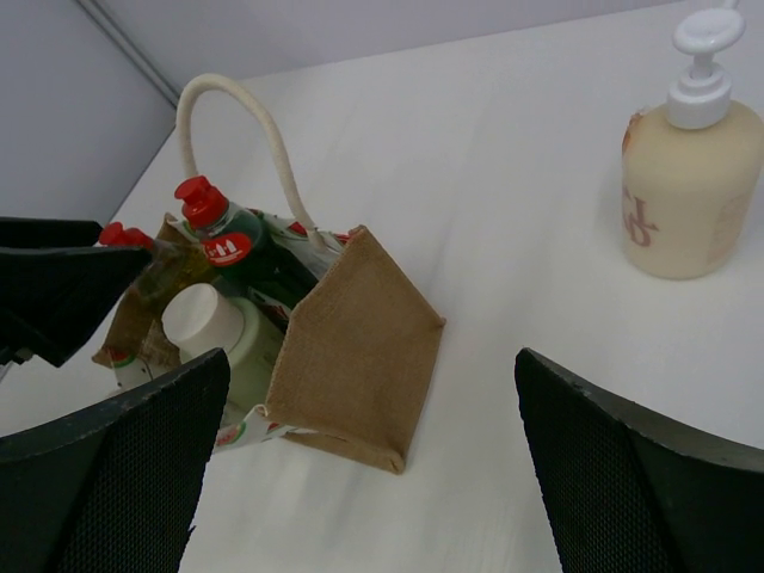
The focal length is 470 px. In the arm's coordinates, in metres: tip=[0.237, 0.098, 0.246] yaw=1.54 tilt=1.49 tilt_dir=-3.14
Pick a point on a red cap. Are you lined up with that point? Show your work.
Red cap: pixel (205, 205)
Going straight down, the gripper lands at: (507, 496)
Gap right in the picture ≈ -0.142 m
Gap up in the picture ≈ 0.160 m
Picture right, in the arm's axes = (cos(yaw), sin(yaw)) = (cos(1.54), sin(1.54)) = (0.031, 1.000)
Picture up, in the arm's axes = (-sin(yaw), cos(yaw)) = (-1.000, 0.031)
Move = gap right × picture right + gap up × picture up = -0.142 × (0.031, 1.000) + 0.160 × (-1.000, 0.031) = (-0.164, -0.137) m
Goal = tip + move = (0.237, 0.098) + (-0.164, -0.137) = (0.073, -0.039) m
Length of the move = √((-0.164)² + (-0.137)²) = 0.214 m
Lined up (within 0.02 m)? 0.214 ≥ 0.02, so no
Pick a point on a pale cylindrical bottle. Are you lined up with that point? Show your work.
Pale cylindrical bottle: pixel (203, 321)
Going straight down, the gripper lands at: (507, 496)
Gap right in the picture ≈ -0.160 m
Gap up in the picture ≈ 0.095 m
Picture right, in the arm's axes = (cos(yaw), sin(yaw)) = (cos(1.54), sin(1.54)) = (0.031, 1.000)
Picture up, in the arm's axes = (-sin(yaw), cos(yaw)) = (-1.000, 0.031)
Move = gap right × picture right + gap up × picture up = -0.160 × (0.031, 1.000) + 0.095 × (-1.000, 0.031) = (-0.100, -0.157) m
Goal = tip + move = (0.237, 0.098) + (-0.100, -0.157) = (0.137, -0.059) m
Length of the move = √((-0.100)² + (-0.157)²) = 0.186 m
Lined up (within 0.02 m)? 0.186 ≥ 0.02, so no
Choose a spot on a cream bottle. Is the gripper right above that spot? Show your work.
Cream bottle: pixel (694, 152)
Going straight down, the gripper lands at: (507, 496)
Gap right in the picture ≈ 0.155 m
Gap up in the picture ≈ 0.150 m
Picture right, in the arm's axes = (cos(yaw), sin(yaw)) = (cos(1.54), sin(1.54)) = (0.031, 1.000)
Picture up, in the arm's axes = (-sin(yaw), cos(yaw)) = (-1.000, 0.031)
Move = gap right × picture right + gap up × picture up = 0.155 × (0.031, 1.000) + 0.150 × (-1.000, 0.031) = (-0.145, 0.160) m
Goal = tip + move = (0.237, 0.098) + (-0.145, 0.160) = (0.092, 0.258) m
Length of the move = √((-0.145)² + 0.160²) = 0.216 m
Lined up (within 0.02 m)? 0.216 ≥ 0.02, so no
